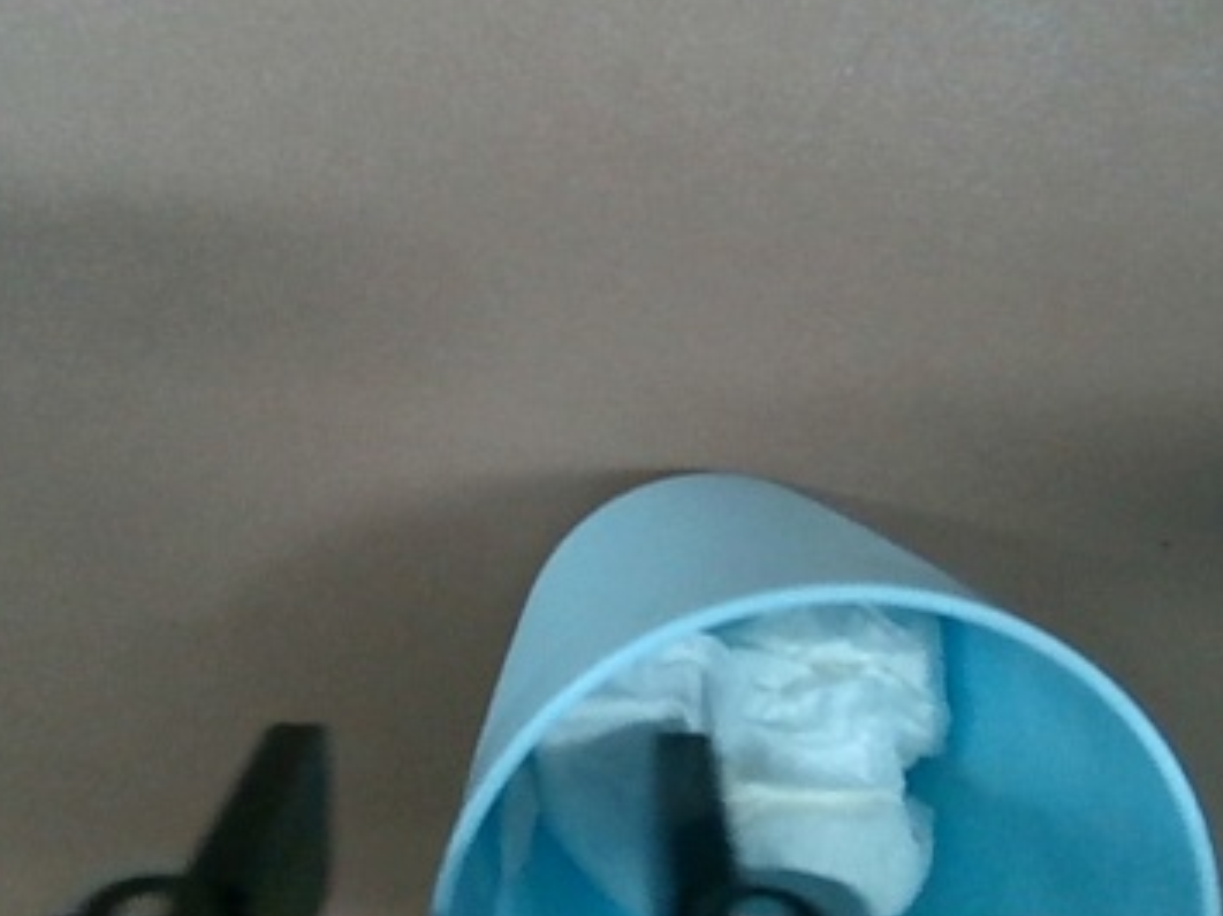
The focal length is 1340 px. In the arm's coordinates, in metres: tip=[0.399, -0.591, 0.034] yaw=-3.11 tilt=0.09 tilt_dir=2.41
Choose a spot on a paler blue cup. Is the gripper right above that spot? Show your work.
Paler blue cup: pixel (1069, 824)
Spot straight below the gripper: (486, 853)
Error right in the image ≈ 0.069 m
Error up in the image ≈ 0.004 m
Image right, in the arm's axes = (cos(yaw), sin(yaw)) = (cos(-3.11), sin(-3.11)) = (-1.000, -0.032)
Image up, in the arm's axes = (-sin(yaw), cos(yaw)) = (0.032, -1.000)
Move = error right * image right + error up * image up = 0.069 * (-1.000, -0.032) + 0.004 * (0.032, -1.000) = (-0.069, -0.006) m
Goal = tip + move = (0.399, -0.591) + (-0.069, -0.006) = (0.330, -0.597) m
Length of the move = sqrt((-0.069)^2 + (-0.006)^2) = 0.069 m
Lined up (within 0.02 m)? 0.069 >= 0.02, so no
